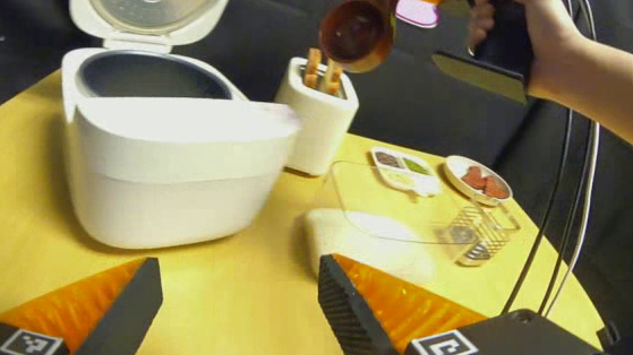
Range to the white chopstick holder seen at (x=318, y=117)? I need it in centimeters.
57.8 cm
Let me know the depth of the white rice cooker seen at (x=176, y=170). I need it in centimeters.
29.2 cm
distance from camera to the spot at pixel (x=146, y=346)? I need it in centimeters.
27.2 cm
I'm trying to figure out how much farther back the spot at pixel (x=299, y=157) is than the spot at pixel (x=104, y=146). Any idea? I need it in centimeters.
37.8 cm
